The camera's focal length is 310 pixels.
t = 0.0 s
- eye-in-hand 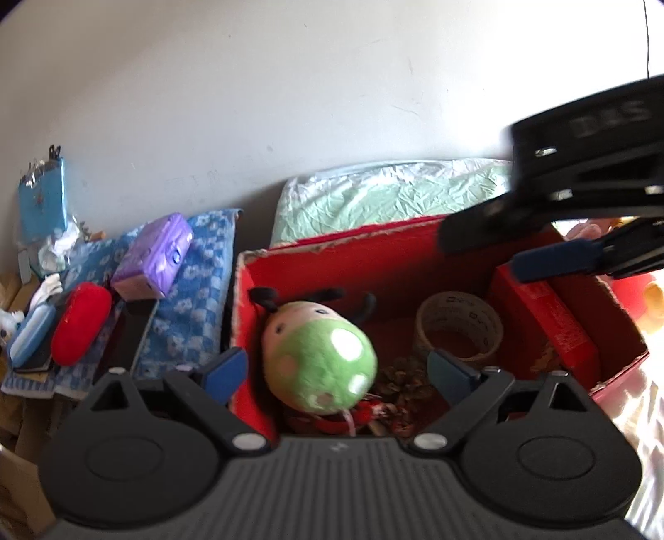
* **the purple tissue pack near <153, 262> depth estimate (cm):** 39.1
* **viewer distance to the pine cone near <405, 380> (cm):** 25.3
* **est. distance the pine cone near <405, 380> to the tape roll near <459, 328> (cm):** 8.5
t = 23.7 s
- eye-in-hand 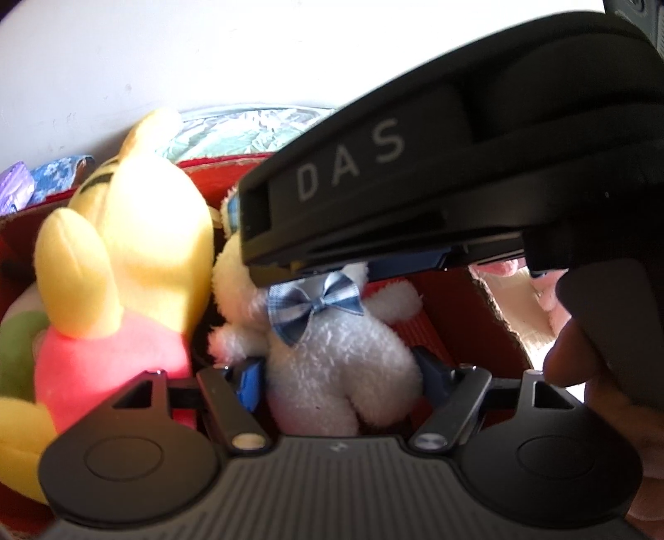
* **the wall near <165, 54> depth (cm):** 34.9
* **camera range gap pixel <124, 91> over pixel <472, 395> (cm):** 28.1
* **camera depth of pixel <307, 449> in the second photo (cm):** 5.8
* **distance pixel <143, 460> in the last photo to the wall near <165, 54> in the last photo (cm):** 56.7
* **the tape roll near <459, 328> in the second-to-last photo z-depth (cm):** 29.6
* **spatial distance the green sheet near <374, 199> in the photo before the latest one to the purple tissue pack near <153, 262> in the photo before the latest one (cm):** 37.3
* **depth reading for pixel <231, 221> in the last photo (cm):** 19.9
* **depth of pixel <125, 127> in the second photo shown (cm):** 41.3
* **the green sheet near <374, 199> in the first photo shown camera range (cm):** 52.7
